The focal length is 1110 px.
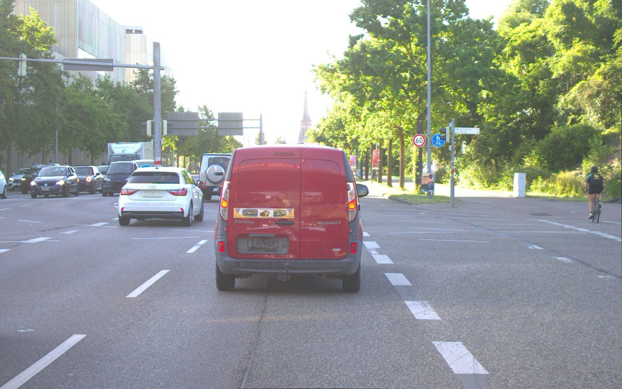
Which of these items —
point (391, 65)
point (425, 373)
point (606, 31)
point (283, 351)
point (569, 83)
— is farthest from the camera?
point (569, 83)

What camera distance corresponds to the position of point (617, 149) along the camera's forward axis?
52.4 m

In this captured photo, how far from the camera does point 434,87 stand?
55821 mm

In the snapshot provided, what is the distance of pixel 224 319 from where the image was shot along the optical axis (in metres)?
10.8

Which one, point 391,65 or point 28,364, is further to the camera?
point 391,65

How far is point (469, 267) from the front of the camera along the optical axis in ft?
53.7

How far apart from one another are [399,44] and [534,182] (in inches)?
365

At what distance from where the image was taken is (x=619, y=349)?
9.43 meters

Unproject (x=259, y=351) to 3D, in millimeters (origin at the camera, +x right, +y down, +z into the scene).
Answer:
(-401, 1302, 9044)

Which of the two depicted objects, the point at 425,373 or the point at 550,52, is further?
the point at 550,52

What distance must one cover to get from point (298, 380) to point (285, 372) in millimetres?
334

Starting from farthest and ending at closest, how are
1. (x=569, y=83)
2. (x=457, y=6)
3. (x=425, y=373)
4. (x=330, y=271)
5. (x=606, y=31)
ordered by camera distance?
(x=569, y=83), (x=606, y=31), (x=457, y=6), (x=330, y=271), (x=425, y=373)

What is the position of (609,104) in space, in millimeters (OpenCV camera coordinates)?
(16604, -4724, 61260)

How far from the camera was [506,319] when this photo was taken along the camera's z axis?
11120mm

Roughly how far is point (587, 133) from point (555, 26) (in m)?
12.5

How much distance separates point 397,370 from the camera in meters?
8.29

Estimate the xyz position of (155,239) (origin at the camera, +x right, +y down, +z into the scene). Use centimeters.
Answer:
(-288, 91, 2083)

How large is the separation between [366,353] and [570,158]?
52.4 m

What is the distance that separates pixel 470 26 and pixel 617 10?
1602 cm

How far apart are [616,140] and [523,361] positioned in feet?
173

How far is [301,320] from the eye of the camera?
1081cm

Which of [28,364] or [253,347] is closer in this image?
[28,364]

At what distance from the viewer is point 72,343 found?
9.24 m
